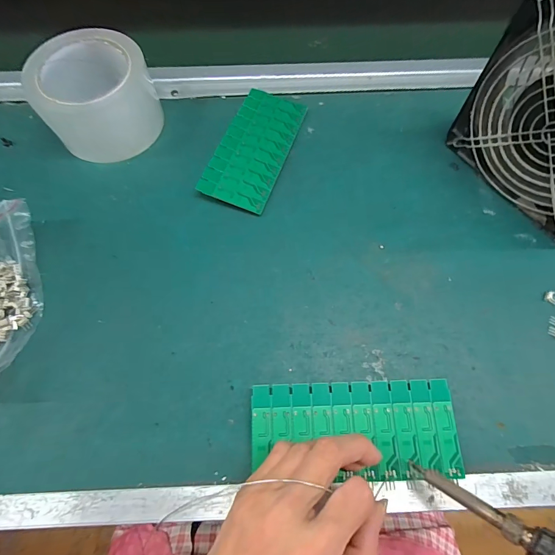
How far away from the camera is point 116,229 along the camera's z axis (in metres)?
0.307

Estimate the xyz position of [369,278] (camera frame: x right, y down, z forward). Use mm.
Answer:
(77, 1, 289)

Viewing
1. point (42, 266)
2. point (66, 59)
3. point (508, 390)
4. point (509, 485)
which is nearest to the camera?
point (509, 485)

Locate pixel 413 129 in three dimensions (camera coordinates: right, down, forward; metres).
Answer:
(0.140, -0.152, 0.356)

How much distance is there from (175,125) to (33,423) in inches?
11.62

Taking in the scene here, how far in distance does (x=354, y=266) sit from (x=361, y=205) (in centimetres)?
6.4

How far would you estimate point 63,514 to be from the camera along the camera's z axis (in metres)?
0.224

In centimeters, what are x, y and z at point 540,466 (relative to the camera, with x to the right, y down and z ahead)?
(17.8, 12.8, 23.5)

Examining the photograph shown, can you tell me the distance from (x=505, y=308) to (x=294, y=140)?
24.2 centimetres

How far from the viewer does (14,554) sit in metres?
0.828

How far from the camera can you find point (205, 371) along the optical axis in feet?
0.861

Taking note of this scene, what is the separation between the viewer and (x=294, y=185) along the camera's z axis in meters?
0.326

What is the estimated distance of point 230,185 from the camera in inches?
12.54

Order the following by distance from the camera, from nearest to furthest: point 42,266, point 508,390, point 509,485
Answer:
1. point 509,485
2. point 508,390
3. point 42,266

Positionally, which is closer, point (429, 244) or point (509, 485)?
point (509, 485)

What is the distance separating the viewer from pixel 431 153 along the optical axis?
1.126ft

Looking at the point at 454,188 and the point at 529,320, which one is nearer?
the point at 529,320

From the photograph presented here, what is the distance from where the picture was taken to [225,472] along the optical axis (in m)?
0.236

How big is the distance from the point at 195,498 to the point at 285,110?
0.351 m

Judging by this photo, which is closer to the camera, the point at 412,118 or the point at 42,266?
the point at 42,266

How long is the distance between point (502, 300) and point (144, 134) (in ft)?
1.187

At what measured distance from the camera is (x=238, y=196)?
316mm

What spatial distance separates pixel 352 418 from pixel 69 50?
1.309ft
